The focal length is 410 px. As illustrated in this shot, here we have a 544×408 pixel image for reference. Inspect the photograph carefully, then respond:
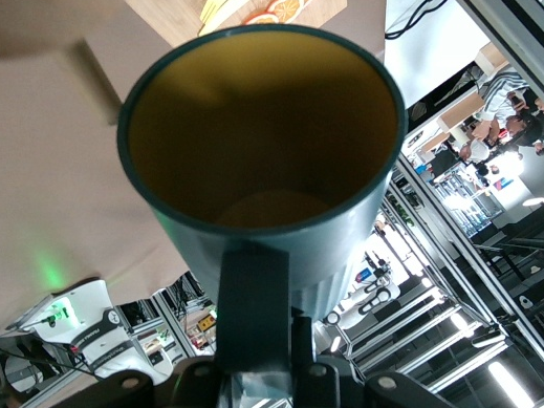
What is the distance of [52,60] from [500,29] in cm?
45.4

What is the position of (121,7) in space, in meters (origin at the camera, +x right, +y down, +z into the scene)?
(-0.151, -0.197, 0.412)

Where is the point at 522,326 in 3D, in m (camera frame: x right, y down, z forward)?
(0.946, 0.463, 1.476)

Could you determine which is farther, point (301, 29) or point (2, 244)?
point (2, 244)

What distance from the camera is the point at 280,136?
16.9 centimetres

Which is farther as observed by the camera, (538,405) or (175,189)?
(538,405)

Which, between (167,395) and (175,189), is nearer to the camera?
(167,395)

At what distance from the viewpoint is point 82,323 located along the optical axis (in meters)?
1.04

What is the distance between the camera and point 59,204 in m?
0.67

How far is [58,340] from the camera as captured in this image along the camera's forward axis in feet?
3.47

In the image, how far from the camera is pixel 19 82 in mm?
422

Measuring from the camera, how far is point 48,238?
759 millimetres

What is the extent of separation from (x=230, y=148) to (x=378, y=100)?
68 millimetres

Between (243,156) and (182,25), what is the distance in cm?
34.6

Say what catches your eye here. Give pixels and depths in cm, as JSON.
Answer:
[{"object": "handle", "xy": [253, 291], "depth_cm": 9.9}, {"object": "cup", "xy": [259, 154], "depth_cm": 17.7}]

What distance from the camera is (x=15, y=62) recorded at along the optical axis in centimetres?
39.9

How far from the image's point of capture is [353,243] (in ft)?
0.39

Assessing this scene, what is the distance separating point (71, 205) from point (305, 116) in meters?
0.65
